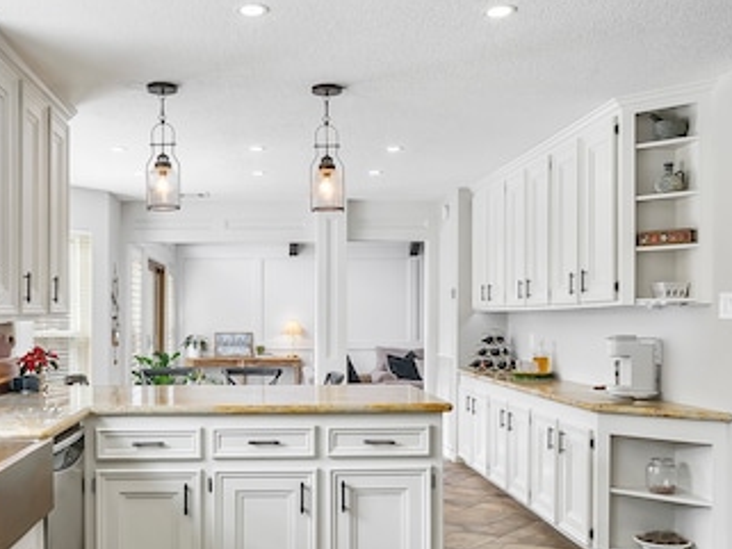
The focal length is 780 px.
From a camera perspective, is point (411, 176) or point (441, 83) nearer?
point (441, 83)

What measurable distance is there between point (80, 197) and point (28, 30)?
12.7ft

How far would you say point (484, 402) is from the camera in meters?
6.00

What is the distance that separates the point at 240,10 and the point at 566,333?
143 inches

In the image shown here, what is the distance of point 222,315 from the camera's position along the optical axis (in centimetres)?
1068

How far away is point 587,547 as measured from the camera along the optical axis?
166 inches

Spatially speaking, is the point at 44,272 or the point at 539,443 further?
the point at 539,443

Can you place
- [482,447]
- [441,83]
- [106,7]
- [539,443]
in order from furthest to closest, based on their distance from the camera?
[482,447], [539,443], [441,83], [106,7]

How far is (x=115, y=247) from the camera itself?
693 cm

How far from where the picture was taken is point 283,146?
203 inches

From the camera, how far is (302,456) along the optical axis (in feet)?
10.3

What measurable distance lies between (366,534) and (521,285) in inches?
110

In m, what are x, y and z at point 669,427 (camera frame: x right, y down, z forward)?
(1.43, 0.74, 3.94)

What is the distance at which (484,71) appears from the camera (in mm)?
3720

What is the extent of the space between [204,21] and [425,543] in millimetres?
2250

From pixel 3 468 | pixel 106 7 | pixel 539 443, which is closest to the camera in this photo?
pixel 3 468

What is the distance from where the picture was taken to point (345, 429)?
316cm

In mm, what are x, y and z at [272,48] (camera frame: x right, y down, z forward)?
(-401, -940, 3272)

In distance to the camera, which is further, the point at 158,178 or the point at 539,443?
the point at 539,443

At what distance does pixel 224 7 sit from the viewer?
2.82 metres

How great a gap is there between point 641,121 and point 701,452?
5.56 ft

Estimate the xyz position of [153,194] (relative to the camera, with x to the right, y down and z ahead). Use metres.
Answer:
(-0.92, -0.35, 3.29)

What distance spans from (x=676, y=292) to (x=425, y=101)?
5.20ft
